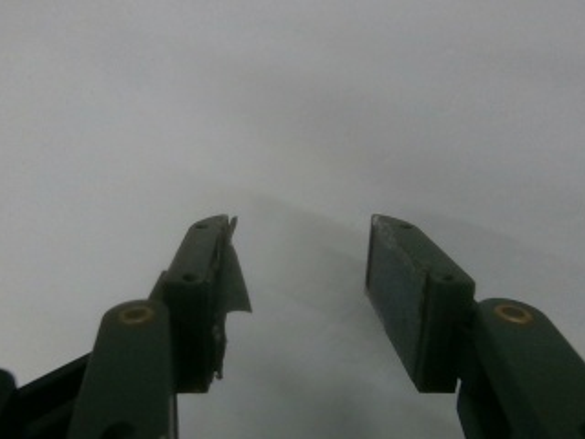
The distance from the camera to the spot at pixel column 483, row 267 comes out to 12.7 centimetres.
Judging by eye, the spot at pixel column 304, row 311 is 12.8 centimetres from the camera.
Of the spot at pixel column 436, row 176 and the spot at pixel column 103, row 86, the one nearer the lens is the spot at pixel column 436, row 176.
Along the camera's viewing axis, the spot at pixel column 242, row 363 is 12.5 centimetres out.
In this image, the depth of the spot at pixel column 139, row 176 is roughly 14.5 centimetres.
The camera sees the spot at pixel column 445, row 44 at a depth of 14.7 centimetres.
